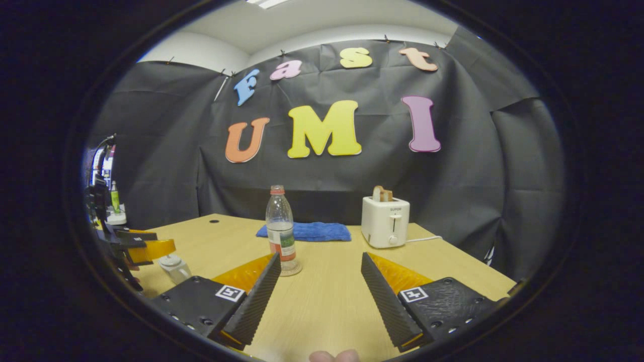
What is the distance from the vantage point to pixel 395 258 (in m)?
0.372

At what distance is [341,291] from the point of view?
253 mm

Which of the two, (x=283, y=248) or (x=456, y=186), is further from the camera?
(x=456, y=186)

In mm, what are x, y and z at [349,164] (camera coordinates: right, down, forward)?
(115, -105, 687)

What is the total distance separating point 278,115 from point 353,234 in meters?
0.806

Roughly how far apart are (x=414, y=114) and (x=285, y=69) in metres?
0.947

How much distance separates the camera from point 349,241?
531mm

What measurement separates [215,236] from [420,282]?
2.185ft

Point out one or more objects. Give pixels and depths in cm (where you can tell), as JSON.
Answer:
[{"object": "towel", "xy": [312, 232], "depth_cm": 58.4}, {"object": "bottle", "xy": [279, 229], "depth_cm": 31.6}, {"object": "teapot", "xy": [173, 266]}, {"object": "coaster", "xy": [292, 272], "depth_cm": 32.0}, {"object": "toaster", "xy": [385, 229], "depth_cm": 43.2}]

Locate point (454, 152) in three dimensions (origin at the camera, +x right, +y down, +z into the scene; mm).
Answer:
(591, -168, 528)

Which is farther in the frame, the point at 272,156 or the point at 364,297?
the point at 272,156

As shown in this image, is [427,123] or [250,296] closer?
[250,296]

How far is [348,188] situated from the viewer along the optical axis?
0.687m

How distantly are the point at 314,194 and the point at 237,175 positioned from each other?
495mm

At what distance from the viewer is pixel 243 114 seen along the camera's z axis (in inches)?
35.62

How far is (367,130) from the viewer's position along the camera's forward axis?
66.5cm

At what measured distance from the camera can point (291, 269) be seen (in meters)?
0.331

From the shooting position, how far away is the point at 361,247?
0.479 metres
